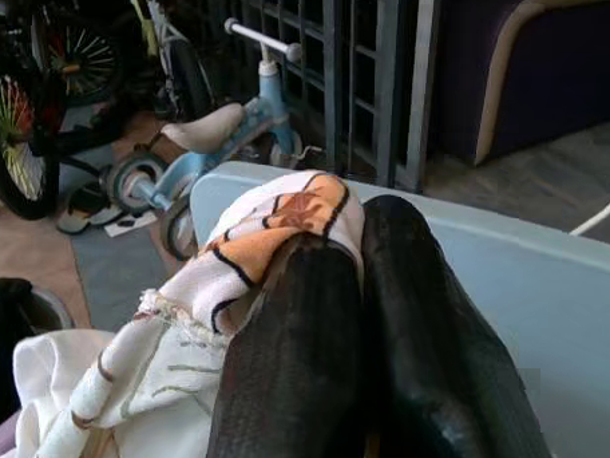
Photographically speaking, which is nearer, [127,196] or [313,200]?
[313,200]

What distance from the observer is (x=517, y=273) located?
1.143ft

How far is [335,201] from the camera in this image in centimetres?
8.9

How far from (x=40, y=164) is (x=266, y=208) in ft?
4.946

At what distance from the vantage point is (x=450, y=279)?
0.239ft

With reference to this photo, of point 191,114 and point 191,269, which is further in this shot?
point 191,114

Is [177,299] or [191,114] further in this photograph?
[191,114]

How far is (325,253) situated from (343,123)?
52.29 inches

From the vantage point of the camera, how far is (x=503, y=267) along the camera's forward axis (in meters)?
0.351

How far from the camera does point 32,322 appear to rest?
0.818 m

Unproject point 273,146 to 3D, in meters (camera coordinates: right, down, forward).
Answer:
(-0.083, -0.220, 1.438)

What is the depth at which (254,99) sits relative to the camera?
4.449 feet

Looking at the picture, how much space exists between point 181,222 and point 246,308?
115.6cm

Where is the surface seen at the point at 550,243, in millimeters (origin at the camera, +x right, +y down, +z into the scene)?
(152, 8, 338)

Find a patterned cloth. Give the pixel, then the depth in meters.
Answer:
[265,225], 0.085 meters

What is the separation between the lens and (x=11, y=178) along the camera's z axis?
125.6 centimetres

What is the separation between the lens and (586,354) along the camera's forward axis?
348 millimetres

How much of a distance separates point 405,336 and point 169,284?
4.1 cm
